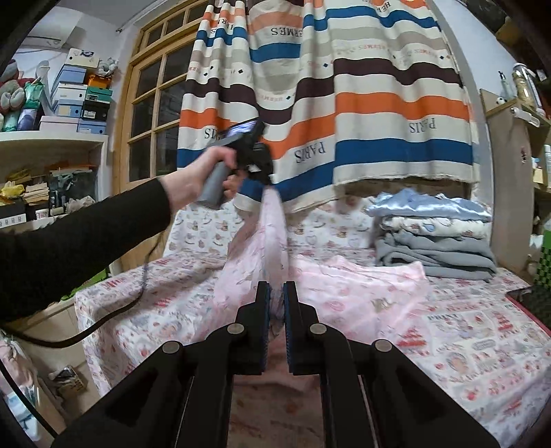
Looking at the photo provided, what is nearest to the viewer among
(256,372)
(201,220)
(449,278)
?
(256,372)

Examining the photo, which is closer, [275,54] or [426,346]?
[426,346]

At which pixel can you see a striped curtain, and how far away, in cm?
[379,103], 45.1 cm

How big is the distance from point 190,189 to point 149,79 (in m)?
1.343

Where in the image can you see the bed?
(482, 348)

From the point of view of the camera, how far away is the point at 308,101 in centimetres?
49.3

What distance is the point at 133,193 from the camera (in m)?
0.229

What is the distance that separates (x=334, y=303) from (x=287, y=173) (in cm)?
37.6

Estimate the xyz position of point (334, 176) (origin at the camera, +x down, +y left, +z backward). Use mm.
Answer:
(-141, -149, -511)

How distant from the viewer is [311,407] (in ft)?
0.424

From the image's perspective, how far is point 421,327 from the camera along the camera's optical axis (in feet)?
0.653

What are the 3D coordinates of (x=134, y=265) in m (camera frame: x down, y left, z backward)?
(0.218, 0.939, -1.168)

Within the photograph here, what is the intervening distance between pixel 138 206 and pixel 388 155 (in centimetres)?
56.2

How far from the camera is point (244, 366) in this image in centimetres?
6.4

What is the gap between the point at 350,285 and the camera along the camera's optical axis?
0.328m

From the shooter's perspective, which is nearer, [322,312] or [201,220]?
[322,312]

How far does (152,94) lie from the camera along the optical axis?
932 millimetres

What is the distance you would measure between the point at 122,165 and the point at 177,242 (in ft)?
2.853

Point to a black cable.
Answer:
[103,321]

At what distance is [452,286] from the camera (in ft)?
0.916

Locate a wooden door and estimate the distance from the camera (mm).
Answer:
(152, 103), 951 mm
